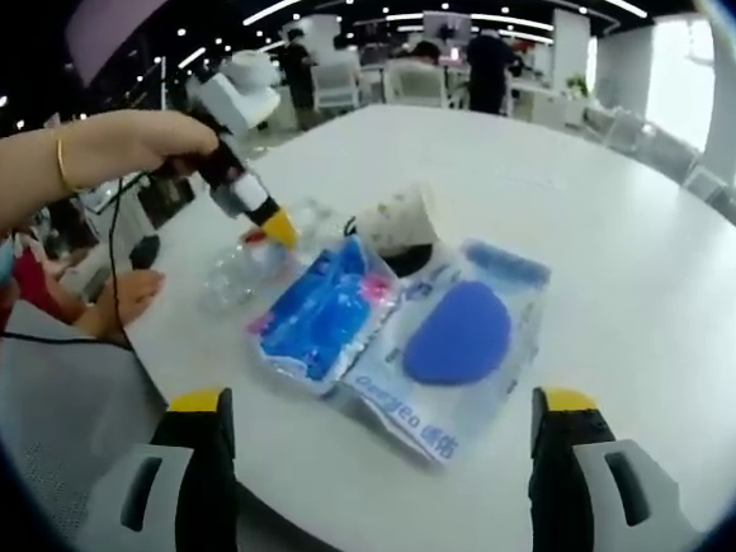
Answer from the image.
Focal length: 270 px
please estimate depth for the spot at (367, 444)
a: 9.6 cm
b: 16.8 cm
=> b
please estimate depth for the spot at (333, 93)
a: 500.6 cm
b: 235.6 cm
c: 1063.5 cm
=> b
please estimate depth for the spot at (560, 76)
a: 1100.1 cm
b: 558.4 cm
c: 283.4 cm
d: 2167.5 cm
=> c
please estimate depth for the spot at (396, 405)
a: 17.0 cm
b: 8.6 cm
=> a
please estimate depth for the spot at (377, 315)
a: 76.2 cm
b: 52.2 cm
c: 35.7 cm
d: 24.5 cm
=> d
please estimate depth for the spot at (236, 401)
a: 33.5 cm
b: 19.8 cm
=> b
